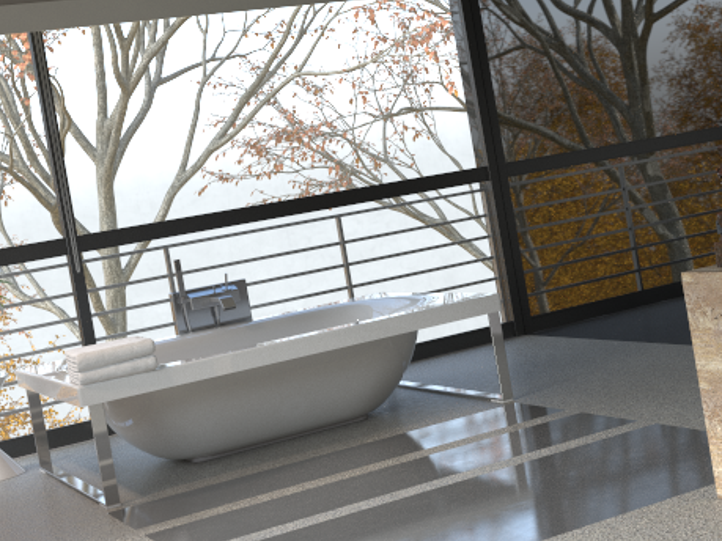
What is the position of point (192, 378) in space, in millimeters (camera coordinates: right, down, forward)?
(-687, 440, 5878)

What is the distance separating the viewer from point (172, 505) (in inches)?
220

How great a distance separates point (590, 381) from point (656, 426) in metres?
1.27

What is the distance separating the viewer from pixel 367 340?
6191mm

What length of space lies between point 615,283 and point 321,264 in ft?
9.03

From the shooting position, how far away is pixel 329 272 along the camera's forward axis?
987 cm

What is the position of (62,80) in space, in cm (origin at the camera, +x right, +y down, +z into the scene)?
(-194, -124, 926)

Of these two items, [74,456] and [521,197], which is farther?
[521,197]

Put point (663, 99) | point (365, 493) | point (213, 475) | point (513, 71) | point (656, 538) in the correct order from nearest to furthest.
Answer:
point (656, 538), point (365, 493), point (213, 475), point (663, 99), point (513, 71)

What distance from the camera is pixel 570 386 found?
659 cm

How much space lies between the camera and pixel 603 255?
7.73 meters

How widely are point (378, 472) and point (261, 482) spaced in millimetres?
522

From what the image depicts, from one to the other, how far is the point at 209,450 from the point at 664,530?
9.26ft

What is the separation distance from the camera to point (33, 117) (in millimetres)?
9189

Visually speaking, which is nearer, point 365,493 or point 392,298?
point 365,493

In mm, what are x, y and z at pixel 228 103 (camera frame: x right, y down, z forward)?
(-900, -1152, 9648)

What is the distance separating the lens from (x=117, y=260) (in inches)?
808

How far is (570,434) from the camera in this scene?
5.50 meters

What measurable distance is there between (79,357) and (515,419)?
183 centimetres

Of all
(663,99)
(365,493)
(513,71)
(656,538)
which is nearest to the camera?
(656,538)

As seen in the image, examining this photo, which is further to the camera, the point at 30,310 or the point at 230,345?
the point at 30,310

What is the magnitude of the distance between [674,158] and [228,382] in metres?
2.53

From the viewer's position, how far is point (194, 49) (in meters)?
9.62
